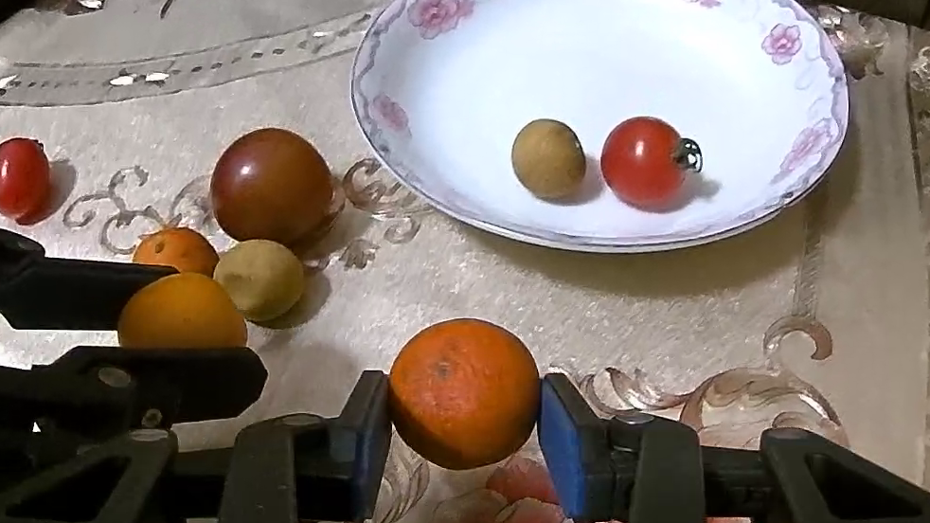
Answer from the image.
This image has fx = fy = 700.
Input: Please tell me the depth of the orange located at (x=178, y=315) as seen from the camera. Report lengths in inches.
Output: In camera coordinates, the orange located at (x=178, y=315) has a depth of 6in.
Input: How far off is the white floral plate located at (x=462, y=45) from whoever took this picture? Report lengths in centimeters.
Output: From the lens, the white floral plate located at (x=462, y=45) is about 29cm away.
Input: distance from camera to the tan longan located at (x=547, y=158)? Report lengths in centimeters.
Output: Measured from the camera, the tan longan located at (x=547, y=158) is 22cm away.
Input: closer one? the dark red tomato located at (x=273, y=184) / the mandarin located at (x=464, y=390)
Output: Of the dark red tomato located at (x=273, y=184) and the mandarin located at (x=464, y=390), nearest the camera position is the mandarin.
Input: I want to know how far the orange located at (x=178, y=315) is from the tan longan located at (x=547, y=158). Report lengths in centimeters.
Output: Straight-line distance, the orange located at (x=178, y=315) to the tan longan located at (x=547, y=158): 12cm.
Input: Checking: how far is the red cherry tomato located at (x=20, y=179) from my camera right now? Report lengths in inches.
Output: In this image, the depth of the red cherry tomato located at (x=20, y=179) is roughly 10in.
